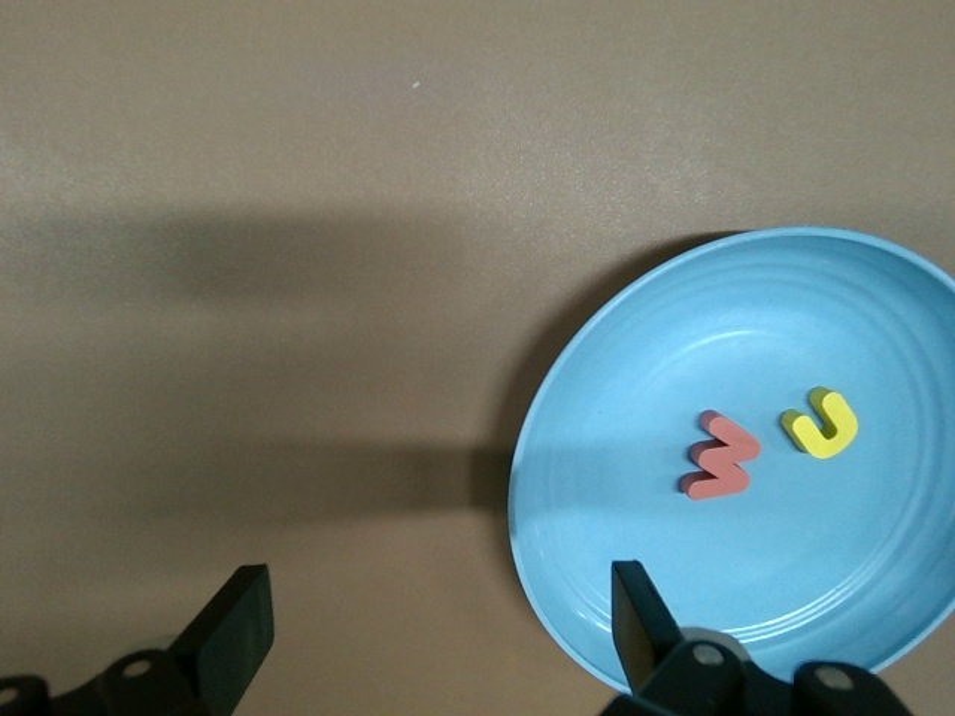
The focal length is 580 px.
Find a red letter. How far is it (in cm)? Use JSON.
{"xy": [721, 457], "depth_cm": 22.4}
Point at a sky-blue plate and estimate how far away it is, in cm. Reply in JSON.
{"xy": [627, 448], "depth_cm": 22.7}
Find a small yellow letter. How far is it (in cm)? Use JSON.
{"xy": [825, 443], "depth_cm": 22.4}
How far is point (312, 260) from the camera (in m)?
0.207
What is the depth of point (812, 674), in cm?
9.7
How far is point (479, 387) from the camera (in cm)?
22.2
